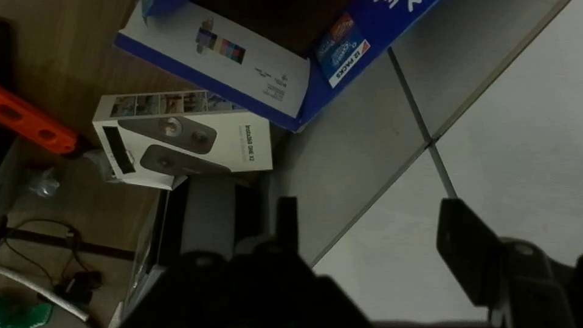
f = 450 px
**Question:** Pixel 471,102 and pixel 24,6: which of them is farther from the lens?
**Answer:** pixel 24,6

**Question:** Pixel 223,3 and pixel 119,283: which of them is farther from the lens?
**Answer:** pixel 119,283

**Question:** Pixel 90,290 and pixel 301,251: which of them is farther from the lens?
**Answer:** pixel 90,290

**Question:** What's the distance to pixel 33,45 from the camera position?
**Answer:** roughly 0.568 m

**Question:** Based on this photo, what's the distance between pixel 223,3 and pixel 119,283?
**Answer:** roughly 0.691 m

